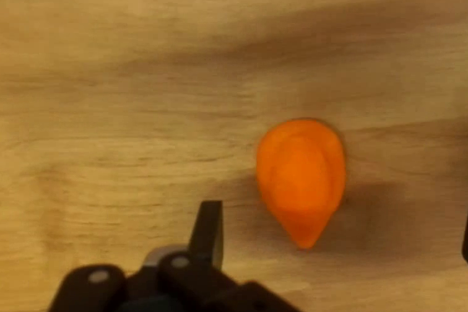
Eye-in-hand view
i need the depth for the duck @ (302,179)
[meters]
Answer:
The camera is 0.178 meters from the duck @ (302,179).
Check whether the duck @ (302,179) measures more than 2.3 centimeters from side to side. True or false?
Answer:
true
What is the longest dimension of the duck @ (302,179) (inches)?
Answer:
Roughly 2.2 inches.
